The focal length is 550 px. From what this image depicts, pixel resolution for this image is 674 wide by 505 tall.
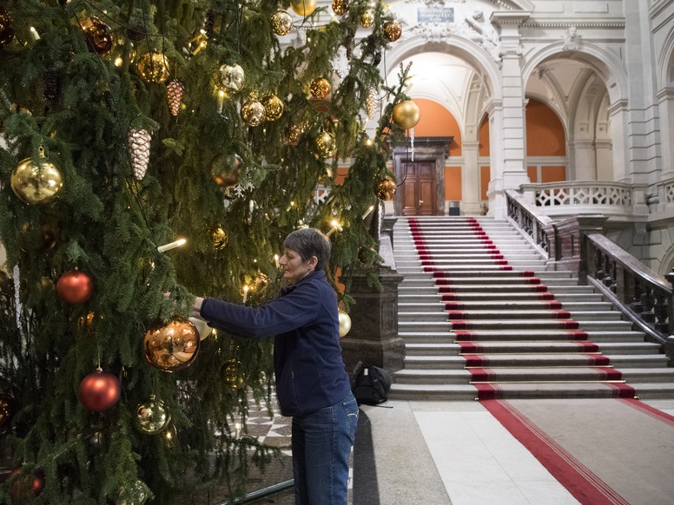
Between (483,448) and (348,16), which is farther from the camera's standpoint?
(483,448)

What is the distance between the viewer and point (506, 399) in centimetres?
617

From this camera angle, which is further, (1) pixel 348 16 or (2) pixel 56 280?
(1) pixel 348 16

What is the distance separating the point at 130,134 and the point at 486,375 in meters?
5.68

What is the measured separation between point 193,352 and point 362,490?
210cm

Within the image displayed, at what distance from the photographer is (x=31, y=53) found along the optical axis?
196cm

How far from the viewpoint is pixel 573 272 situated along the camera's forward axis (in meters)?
9.83

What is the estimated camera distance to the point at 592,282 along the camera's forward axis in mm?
9297

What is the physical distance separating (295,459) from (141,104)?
1.61 m

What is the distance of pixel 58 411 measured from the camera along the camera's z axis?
2076 millimetres

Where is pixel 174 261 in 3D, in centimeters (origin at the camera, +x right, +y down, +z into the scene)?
(-76, 4, 259)

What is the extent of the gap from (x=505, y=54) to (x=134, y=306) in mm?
15075

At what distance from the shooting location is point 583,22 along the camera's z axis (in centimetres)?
1510

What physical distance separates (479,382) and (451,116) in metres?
15.9

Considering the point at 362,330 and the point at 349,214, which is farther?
the point at 362,330

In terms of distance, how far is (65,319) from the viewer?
2.22 m

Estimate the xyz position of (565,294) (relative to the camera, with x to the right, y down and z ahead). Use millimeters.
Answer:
(3739, 688, 8995)

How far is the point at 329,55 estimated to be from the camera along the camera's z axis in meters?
3.09

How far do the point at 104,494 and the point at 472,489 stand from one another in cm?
238

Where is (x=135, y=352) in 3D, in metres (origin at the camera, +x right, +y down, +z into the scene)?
(-0.76, 0.38, 2.08)

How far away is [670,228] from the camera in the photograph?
13.4 meters

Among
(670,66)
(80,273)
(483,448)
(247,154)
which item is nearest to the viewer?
(80,273)

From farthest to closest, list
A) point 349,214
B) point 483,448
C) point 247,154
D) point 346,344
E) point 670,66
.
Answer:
point 670,66, point 346,344, point 483,448, point 349,214, point 247,154
